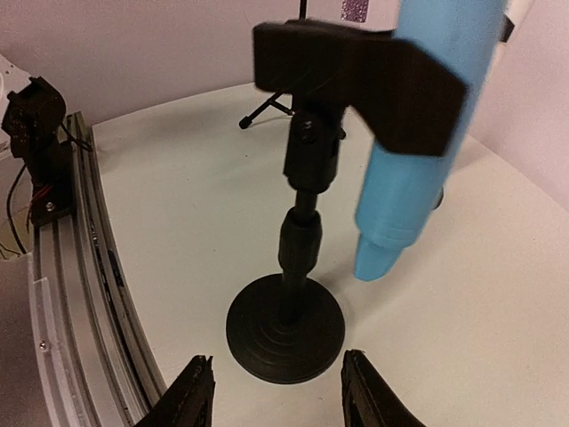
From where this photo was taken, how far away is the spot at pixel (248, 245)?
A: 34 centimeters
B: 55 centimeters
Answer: A
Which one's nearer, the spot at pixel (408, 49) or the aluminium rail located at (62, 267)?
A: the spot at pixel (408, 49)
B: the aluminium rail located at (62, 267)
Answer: A
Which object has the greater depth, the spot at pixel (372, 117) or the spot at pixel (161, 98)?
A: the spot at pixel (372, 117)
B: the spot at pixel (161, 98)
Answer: B
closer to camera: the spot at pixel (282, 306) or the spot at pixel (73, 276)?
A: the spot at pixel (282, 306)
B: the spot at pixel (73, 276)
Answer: A
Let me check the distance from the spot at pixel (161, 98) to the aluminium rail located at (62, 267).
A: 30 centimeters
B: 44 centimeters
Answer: B
